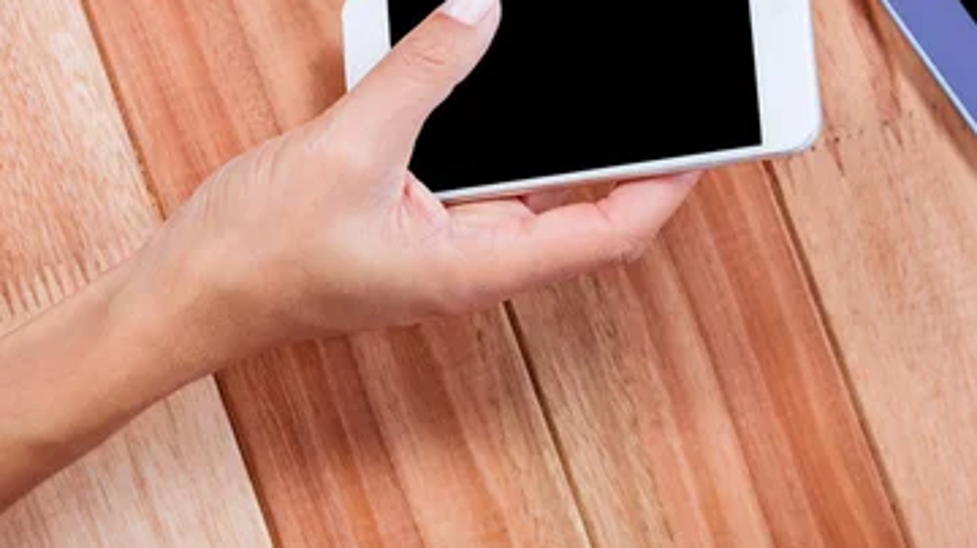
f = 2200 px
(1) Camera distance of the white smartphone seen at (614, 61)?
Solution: ~66.5cm
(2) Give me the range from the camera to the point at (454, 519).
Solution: ~69.7cm
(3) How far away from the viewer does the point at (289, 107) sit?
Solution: ~70.0cm
